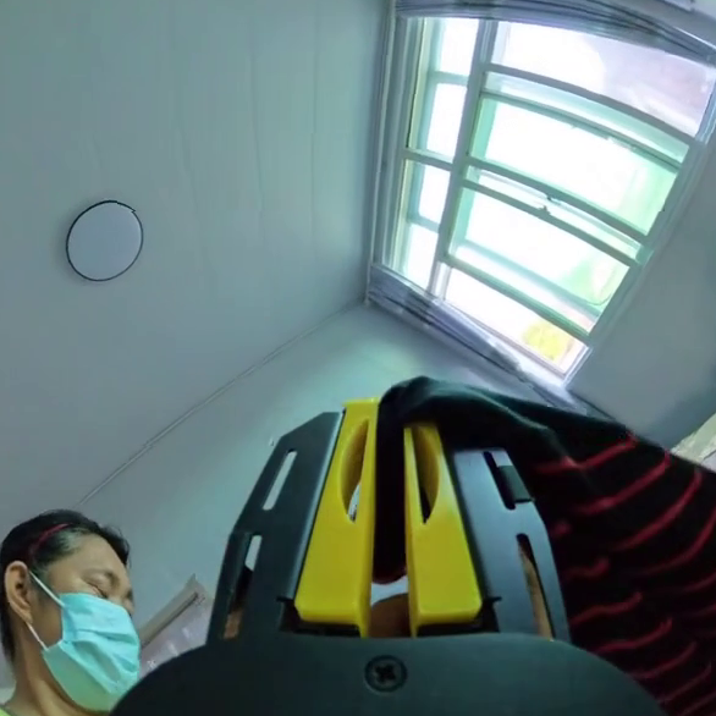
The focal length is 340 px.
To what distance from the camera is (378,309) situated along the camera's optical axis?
3.01 metres

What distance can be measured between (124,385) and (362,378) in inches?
61.83

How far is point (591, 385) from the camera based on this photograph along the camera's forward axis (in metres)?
1.88

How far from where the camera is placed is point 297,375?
2.53 m

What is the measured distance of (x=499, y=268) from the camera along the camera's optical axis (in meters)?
2.15

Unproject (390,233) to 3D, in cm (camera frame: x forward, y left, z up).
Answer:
(258.3, -23.4, 96.0)

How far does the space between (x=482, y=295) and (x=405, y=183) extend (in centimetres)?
96.2

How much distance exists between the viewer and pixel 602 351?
172.7cm

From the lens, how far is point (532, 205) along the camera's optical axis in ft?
5.67

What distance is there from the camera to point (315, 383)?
8.126ft

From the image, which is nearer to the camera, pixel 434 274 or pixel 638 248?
pixel 638 248

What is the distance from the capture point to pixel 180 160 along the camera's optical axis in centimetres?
131.8

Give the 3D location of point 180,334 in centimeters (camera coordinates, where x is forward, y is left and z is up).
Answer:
(188.7, 103.9, 16.4)

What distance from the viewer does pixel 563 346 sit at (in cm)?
203.3

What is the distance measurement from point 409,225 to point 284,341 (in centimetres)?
130.6

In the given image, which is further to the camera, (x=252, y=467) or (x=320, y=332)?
(x=320, y=332)

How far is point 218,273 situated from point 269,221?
41.3cm

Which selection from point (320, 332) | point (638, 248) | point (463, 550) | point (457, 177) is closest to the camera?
point (463, 550)

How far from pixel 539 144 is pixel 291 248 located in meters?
1.59

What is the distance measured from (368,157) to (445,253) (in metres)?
0.86

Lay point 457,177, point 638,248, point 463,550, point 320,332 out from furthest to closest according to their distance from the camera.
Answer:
point 320,332
point 457,177
point 638,248
point 463,550

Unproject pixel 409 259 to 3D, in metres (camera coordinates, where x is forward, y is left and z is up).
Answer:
(2.723, -0.406, 0.801)

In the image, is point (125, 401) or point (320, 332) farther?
point (320, 332)
